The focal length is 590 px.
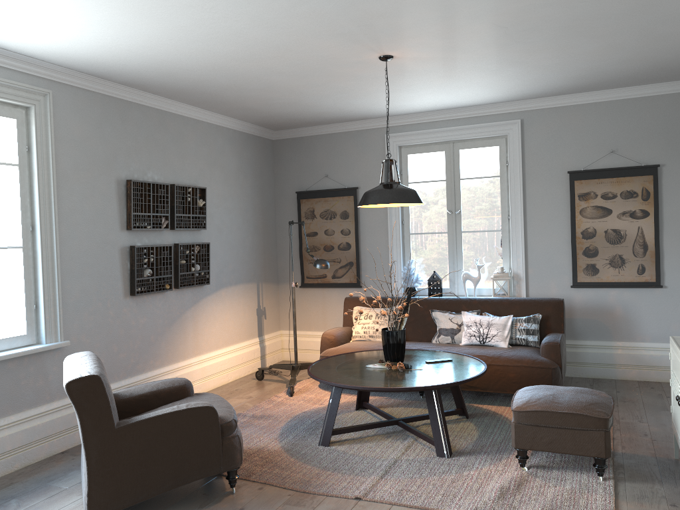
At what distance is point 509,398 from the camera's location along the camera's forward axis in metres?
5.04

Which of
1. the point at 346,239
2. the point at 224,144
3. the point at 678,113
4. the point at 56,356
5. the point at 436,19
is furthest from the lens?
the point at 346,239

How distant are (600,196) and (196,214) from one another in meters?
3.85

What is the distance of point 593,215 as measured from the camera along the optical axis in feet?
18.5

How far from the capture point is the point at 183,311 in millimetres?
5489

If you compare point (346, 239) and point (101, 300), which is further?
point (346, 239)

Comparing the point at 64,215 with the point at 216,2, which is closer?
the point at 216,2

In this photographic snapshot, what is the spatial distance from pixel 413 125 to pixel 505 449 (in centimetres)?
366

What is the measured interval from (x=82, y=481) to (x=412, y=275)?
3.84 meters

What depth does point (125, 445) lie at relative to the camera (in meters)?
3.05

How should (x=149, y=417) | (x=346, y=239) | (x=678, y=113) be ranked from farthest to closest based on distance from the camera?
(x=346, y=239)
(x=678, y=113)
(x=149, y=417)

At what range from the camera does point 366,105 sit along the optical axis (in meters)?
5.82

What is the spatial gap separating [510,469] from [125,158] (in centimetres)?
373

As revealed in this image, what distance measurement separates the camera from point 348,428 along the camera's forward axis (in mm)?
4147

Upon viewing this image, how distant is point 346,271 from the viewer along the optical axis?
6707mm

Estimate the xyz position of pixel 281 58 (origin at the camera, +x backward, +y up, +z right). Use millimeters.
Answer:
(-4214, 1377, -416)

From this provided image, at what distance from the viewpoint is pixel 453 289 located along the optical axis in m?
6.29

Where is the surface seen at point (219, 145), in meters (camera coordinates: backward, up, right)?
(-6.08, 1.09, -1.24)

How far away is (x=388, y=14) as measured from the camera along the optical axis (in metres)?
3.45

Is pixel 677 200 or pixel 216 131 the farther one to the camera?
pixel 216 131

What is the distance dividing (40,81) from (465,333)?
3945 millimetres

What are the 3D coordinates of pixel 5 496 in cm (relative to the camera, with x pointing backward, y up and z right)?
(-345, -144, -196)

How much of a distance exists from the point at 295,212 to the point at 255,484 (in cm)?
396
